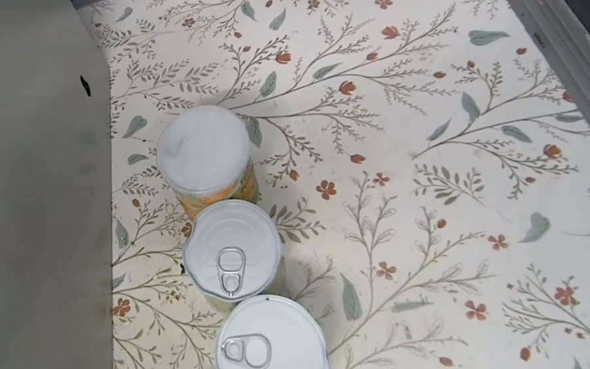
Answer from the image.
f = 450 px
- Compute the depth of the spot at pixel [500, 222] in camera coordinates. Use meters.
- 0.414 meters
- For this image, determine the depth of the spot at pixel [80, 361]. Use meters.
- 0.308 meters
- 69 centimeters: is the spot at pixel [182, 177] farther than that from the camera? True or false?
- false
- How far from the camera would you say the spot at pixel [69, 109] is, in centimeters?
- 36.2 centimeters
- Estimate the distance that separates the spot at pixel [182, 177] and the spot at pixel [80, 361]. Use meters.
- 0.150 meters
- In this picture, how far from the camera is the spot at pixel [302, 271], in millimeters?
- 398 millimeters
